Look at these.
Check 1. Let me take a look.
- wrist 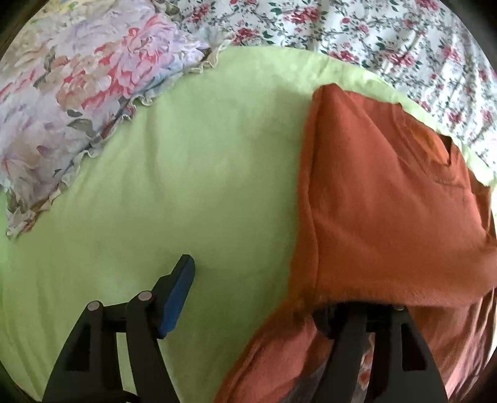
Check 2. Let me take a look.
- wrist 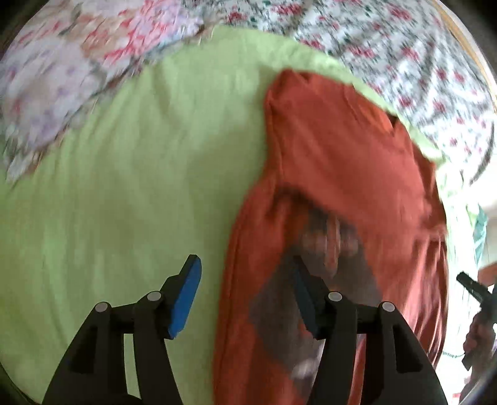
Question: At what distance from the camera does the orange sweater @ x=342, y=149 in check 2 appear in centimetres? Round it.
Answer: 23

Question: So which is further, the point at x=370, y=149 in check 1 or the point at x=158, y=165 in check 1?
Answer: point at x=158, y=165 in check 1

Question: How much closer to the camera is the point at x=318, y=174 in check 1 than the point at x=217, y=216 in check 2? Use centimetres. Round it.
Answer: 4

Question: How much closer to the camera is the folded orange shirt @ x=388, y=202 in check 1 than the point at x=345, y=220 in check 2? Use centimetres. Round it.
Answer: 8

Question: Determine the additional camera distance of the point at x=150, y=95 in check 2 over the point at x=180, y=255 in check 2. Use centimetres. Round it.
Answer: 5

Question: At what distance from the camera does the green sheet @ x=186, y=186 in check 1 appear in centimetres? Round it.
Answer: 15

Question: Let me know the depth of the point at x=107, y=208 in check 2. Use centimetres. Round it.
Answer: 14

